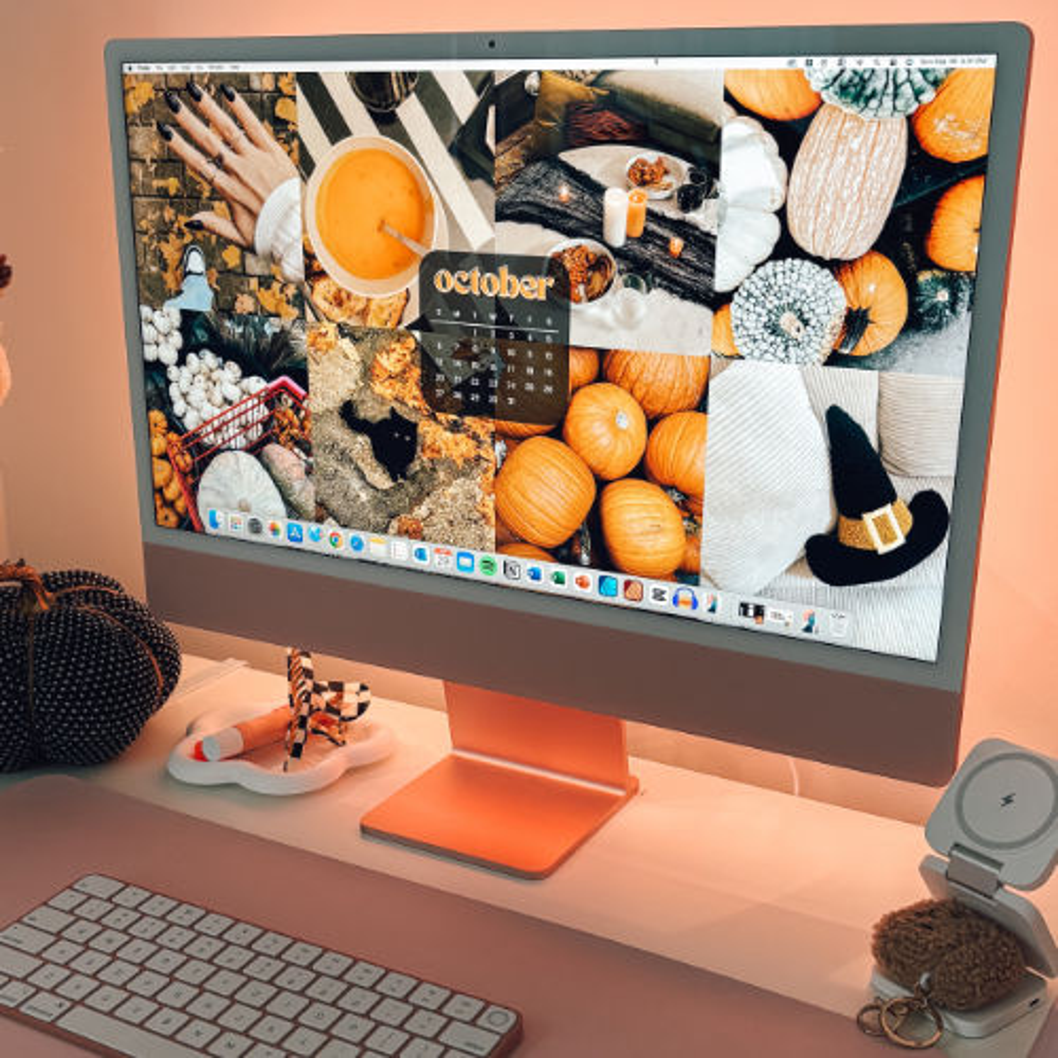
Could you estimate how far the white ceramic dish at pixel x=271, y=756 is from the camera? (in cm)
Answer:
about 113.0 cm
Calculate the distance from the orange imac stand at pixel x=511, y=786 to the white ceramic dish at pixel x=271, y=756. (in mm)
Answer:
about 161 mm
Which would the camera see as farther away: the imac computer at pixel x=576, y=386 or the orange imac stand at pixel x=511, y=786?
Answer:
the orange imac stand
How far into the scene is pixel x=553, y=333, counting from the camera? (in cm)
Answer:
about 93.9 cm
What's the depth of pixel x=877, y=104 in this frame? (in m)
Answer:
about 0.840 m
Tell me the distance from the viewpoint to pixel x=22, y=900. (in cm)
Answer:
about 92.8 cm
